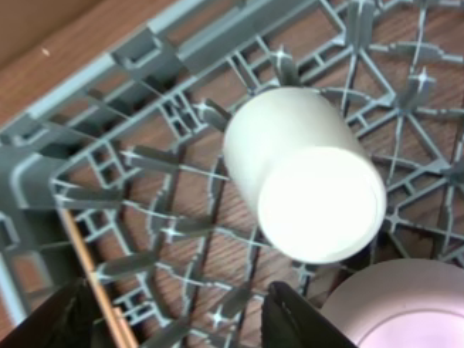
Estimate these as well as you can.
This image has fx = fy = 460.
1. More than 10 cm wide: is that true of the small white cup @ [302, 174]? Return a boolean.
False
